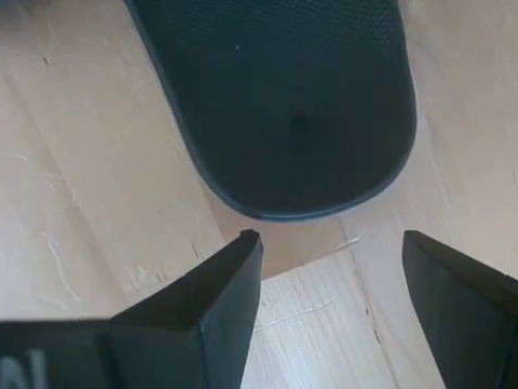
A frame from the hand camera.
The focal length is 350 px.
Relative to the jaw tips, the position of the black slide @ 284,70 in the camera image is higher.
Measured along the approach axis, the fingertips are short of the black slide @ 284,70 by 3.6 centimetres.
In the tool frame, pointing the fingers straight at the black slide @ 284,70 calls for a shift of 1.8 centimetres to the left and 5.4 centimetres up.
